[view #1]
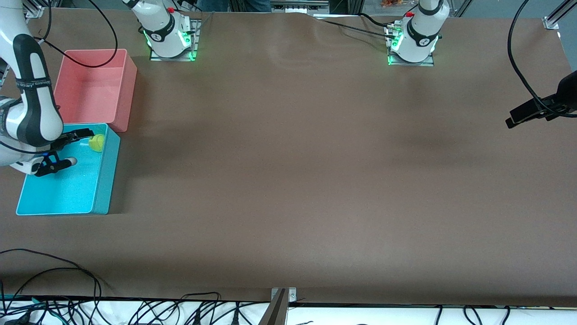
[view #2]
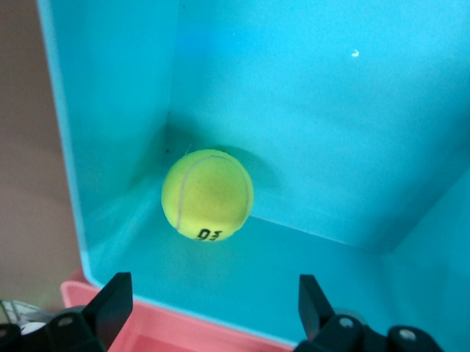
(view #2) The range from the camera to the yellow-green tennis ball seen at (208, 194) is 18.8 centimeters.
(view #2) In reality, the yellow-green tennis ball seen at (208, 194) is 6.5 centimeters wide.
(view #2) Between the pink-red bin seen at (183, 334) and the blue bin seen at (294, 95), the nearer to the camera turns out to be the blue bin.
